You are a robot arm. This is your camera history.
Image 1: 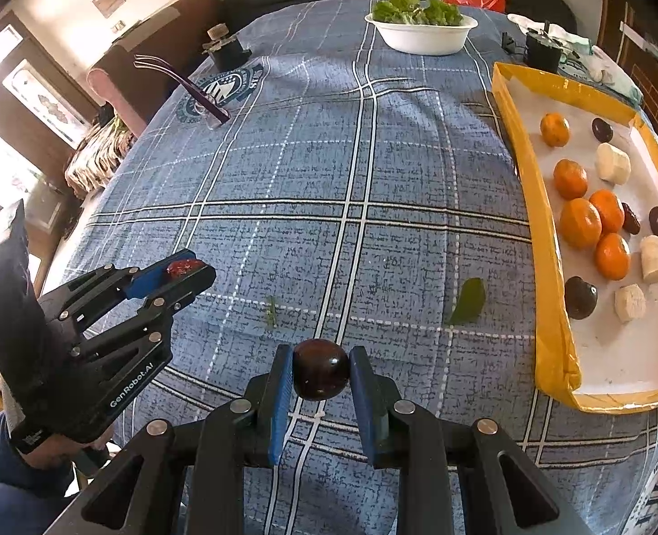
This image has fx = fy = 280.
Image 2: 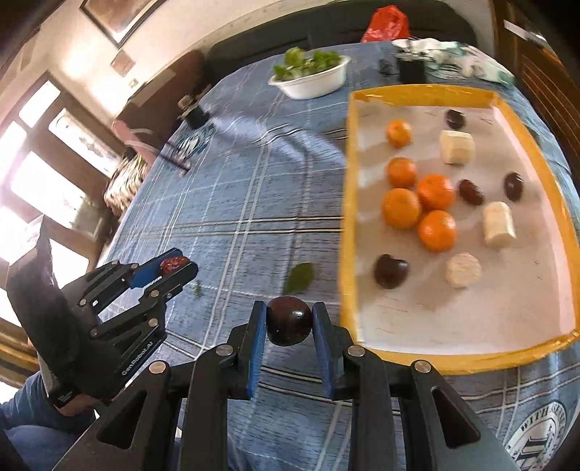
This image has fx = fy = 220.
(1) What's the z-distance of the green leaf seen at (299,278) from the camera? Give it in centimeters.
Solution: 21.3 cm
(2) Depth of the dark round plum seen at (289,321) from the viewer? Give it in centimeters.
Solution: 11.5 cm
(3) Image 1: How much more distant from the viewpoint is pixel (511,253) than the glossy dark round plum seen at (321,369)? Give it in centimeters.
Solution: 5.6 cm
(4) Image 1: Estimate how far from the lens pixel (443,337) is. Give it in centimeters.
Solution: 16.0 cm
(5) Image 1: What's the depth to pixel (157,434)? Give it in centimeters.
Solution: 5.7 cm
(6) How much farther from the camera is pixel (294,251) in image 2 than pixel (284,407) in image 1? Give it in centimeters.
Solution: 14.5 cm
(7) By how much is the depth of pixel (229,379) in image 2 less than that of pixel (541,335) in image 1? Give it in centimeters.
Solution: 6.4 cm
